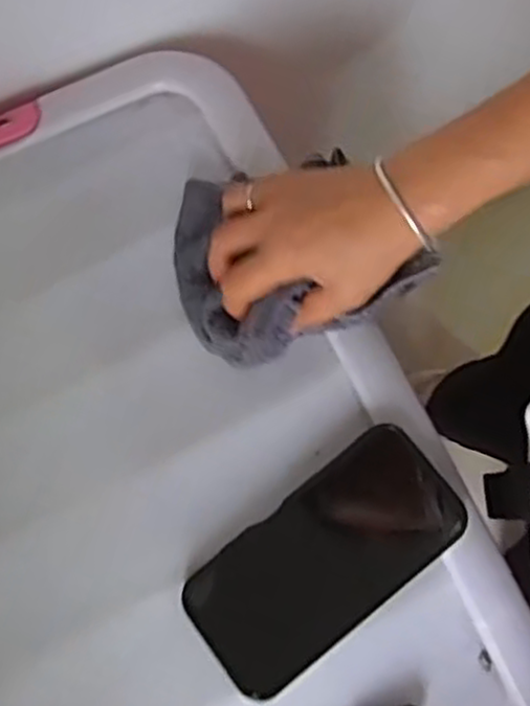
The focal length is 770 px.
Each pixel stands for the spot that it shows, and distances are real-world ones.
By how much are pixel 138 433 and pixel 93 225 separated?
150 mm

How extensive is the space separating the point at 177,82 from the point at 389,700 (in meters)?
0.42

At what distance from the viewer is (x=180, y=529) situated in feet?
1.61

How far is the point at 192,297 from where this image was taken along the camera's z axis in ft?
1.66

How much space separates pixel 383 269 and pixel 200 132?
186mm

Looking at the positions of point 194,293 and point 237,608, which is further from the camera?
point 237,608

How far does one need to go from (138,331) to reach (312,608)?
50.3 centimetres

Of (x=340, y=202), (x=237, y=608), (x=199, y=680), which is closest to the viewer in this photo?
(x=340, y=202)

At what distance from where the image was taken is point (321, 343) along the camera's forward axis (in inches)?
20.37

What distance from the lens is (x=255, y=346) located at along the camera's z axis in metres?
0.48

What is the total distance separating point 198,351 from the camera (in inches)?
20.37

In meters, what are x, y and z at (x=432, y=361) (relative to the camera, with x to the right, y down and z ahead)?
(0.292, 0.005, 1.414)

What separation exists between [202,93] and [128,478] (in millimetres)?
276

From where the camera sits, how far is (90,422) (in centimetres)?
50.1

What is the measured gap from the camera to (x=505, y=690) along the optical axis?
49.9cm

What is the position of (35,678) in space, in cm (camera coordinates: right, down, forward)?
(-13.9, 18.9, 48.4)

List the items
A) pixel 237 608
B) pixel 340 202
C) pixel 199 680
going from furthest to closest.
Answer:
pixel 237 608
pixel 199 680
pixel 340 202

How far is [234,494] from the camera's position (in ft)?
1.64

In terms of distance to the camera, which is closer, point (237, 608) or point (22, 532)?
point (22, 532)

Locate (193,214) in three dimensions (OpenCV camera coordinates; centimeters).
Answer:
(-5.0, -9.7, 52.0)

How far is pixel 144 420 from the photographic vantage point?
506 mm

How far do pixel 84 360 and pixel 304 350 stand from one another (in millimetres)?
146
